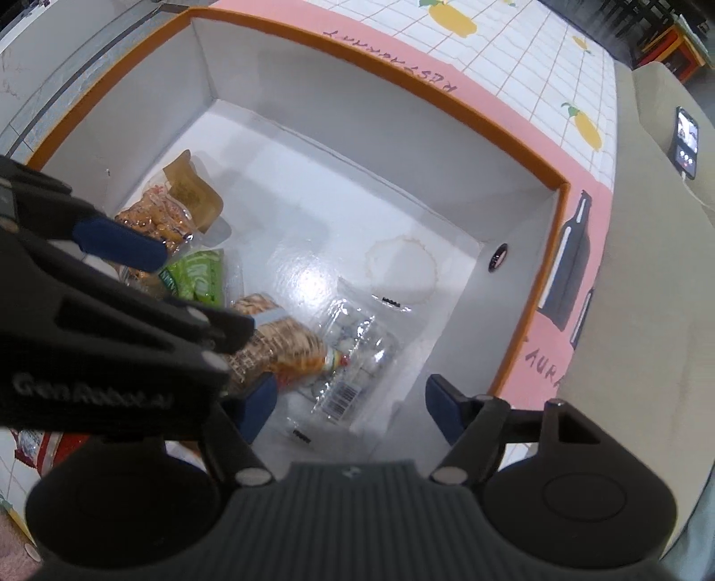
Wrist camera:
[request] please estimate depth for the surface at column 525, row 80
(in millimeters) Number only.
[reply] 325
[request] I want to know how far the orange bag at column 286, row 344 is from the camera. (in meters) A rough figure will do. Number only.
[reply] 0.18
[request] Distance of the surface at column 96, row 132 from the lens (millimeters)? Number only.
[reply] 161
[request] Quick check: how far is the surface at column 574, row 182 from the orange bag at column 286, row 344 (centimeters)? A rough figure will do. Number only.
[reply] 34
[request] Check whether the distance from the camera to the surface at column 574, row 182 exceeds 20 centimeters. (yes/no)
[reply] yes
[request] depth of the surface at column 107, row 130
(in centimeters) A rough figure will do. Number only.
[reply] 17
